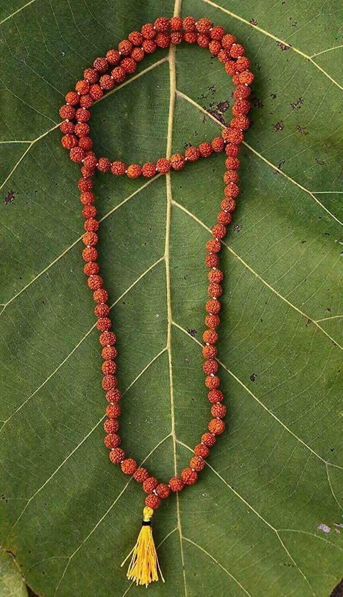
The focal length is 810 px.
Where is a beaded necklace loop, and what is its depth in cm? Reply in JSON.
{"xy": [89, 163], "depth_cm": 42.4}
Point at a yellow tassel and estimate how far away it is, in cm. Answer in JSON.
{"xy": [144, 554], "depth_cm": 42.7}
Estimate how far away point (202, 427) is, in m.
0.437
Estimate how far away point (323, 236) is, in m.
0.429
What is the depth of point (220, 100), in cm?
42.9
